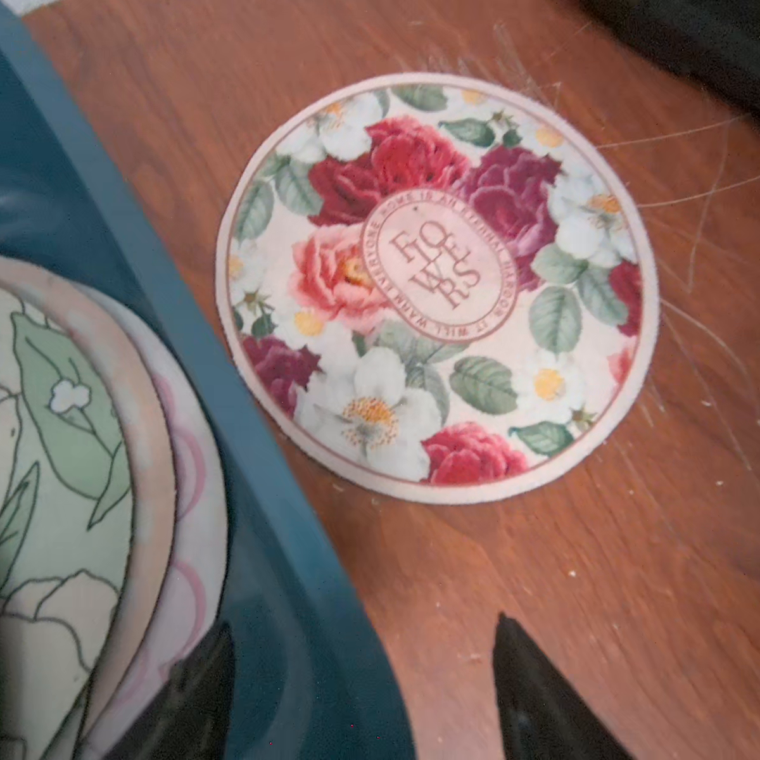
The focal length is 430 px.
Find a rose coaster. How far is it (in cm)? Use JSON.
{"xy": [437, 283], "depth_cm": 17.9}
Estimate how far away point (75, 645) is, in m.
0.122
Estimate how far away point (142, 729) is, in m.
0.065
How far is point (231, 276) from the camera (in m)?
0.174
